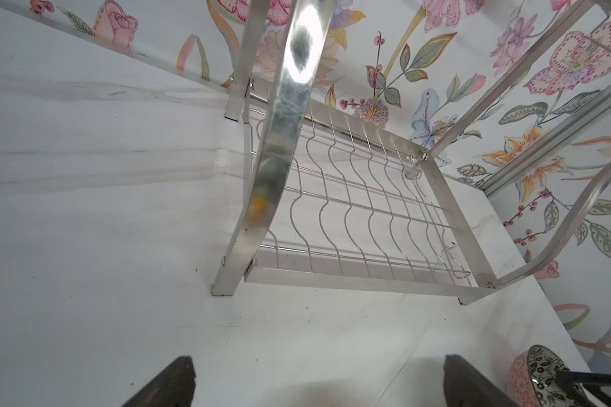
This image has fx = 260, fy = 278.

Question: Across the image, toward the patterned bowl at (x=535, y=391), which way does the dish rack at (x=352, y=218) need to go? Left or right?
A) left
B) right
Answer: B

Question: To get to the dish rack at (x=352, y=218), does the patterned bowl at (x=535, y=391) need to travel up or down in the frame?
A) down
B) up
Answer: B

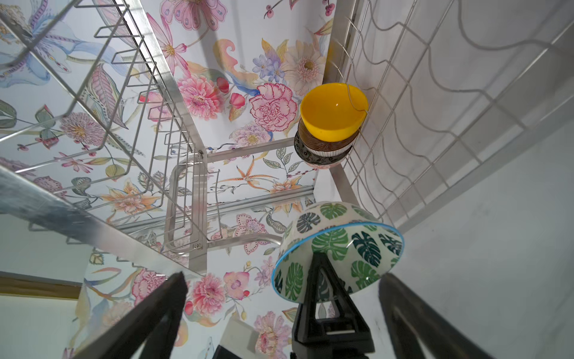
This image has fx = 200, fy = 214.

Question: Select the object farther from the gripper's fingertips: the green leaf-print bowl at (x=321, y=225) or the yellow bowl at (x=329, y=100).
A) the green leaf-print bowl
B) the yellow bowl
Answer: B

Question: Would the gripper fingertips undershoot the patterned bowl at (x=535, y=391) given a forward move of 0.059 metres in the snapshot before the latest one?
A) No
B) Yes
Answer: B

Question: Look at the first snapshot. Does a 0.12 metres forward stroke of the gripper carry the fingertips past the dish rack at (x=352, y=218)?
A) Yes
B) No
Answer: B

